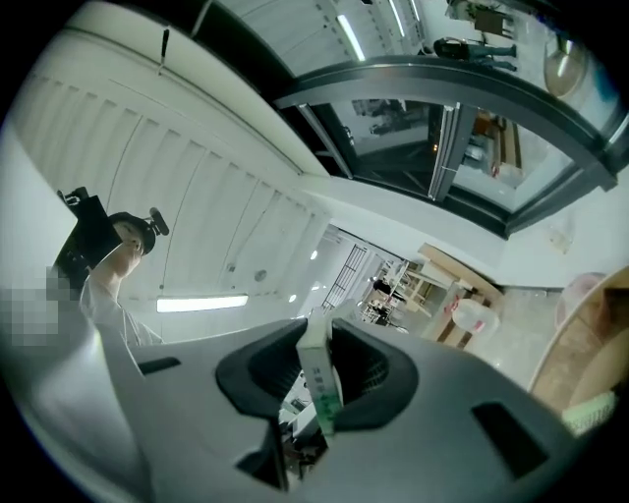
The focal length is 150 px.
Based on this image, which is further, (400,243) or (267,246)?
(267,246)

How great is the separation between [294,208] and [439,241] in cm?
202.9

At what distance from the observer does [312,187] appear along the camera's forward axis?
5.286 ft

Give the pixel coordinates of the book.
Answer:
(320, 378)

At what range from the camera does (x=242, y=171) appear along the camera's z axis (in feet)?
4.79

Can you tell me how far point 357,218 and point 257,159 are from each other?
129.7 centimetres

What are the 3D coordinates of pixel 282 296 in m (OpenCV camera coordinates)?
(-0.804, 1.014, 2.976)

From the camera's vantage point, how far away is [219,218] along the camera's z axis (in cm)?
149.0

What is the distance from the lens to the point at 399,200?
1.12 meters

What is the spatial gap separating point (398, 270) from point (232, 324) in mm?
3095

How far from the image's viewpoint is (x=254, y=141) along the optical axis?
1144mm

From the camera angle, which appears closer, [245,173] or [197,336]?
[245,173]

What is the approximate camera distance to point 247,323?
2611 millimetres

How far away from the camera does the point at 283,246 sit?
8.312 feet

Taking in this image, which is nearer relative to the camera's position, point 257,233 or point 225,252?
point 225,252

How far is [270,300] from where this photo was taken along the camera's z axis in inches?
113.36

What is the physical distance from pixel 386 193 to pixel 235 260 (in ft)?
6.58

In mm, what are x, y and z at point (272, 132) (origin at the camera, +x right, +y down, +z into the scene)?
(-394, -951, 999)
